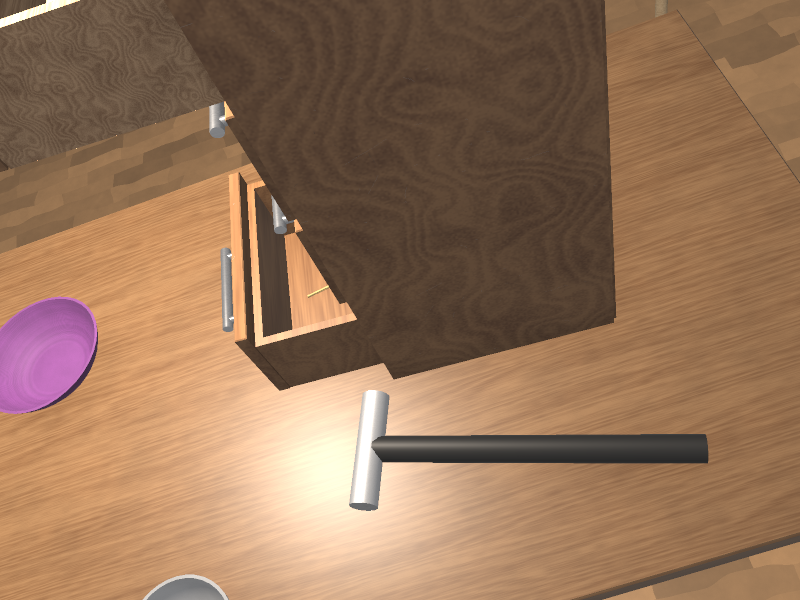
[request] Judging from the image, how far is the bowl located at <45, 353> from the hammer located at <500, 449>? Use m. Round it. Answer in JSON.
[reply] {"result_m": 0.56}
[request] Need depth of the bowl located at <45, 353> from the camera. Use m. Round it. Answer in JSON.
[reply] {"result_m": 0.91}
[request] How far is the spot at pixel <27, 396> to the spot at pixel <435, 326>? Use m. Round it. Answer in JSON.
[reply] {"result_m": 0.50}
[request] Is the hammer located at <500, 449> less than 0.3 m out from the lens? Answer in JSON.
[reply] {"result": false}
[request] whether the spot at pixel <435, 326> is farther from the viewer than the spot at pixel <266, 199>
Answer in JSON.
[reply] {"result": false}
